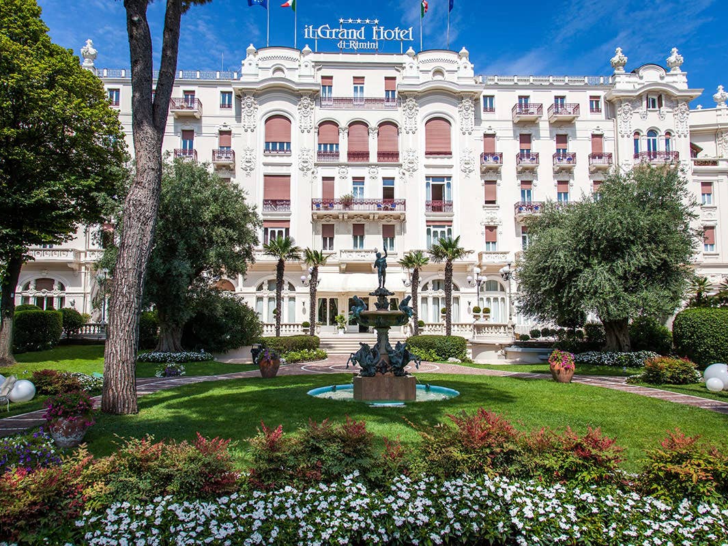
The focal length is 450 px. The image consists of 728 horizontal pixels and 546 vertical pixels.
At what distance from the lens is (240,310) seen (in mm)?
24780

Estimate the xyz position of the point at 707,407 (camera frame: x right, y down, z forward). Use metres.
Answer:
(8.11, 3.18, 10.61)

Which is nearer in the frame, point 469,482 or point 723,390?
point 469,482

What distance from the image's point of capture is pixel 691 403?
11.2m

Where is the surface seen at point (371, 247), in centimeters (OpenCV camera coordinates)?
(55, -191, 3325)

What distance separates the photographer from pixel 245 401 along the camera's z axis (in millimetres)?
10707

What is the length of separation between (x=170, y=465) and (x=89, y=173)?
64.7ft

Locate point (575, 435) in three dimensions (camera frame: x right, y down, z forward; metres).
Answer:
(2.74, 2.10, 5.82)

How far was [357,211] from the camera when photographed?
1292 inches

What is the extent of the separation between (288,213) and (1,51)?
61.1ft

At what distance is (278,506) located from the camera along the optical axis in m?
4.60

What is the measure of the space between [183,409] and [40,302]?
2878 cm

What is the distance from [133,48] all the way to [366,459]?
964cm

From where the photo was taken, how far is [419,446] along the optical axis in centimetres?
571

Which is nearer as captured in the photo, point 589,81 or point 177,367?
point 177,367

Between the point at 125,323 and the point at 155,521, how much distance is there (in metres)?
5.91

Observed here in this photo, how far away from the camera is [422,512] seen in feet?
14.8

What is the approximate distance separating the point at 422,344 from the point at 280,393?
13.4 metres

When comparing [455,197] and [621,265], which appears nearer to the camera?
[621,265]

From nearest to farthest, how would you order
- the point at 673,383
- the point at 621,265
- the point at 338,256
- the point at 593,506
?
the point at 593,506, the point at 673,383, the point at 621,265, the point at 338,256

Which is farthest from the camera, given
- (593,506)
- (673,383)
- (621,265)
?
(621,265)

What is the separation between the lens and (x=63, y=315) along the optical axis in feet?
87.0

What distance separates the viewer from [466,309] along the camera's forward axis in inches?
1283
